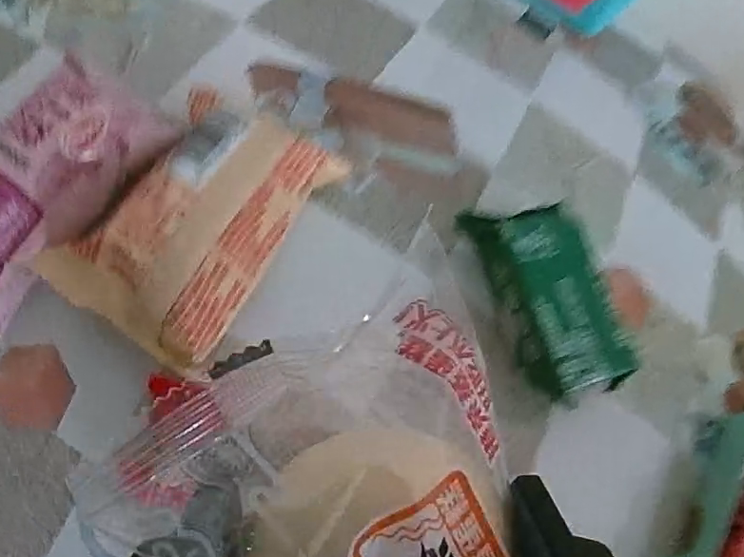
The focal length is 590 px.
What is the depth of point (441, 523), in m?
0.092
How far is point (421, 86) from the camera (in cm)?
25.0
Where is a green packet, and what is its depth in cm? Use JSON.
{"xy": [546, 299], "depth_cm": 20.4}
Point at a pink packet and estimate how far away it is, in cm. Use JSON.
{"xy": [18, 200], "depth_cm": 14.9}
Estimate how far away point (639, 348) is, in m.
0.243
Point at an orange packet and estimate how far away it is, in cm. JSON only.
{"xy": [208, 247], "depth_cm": 16.2}
